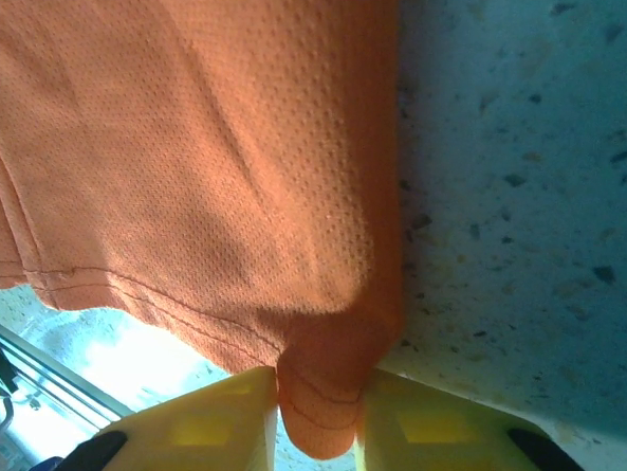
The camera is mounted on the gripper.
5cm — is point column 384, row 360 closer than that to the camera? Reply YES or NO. NO
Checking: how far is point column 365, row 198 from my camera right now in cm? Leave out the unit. 6.2
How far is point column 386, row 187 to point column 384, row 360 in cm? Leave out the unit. 4.4
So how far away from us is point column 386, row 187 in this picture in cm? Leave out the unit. 6.2
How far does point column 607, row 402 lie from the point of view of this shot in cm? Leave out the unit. 6.7
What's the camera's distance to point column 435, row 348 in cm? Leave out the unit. 8.0
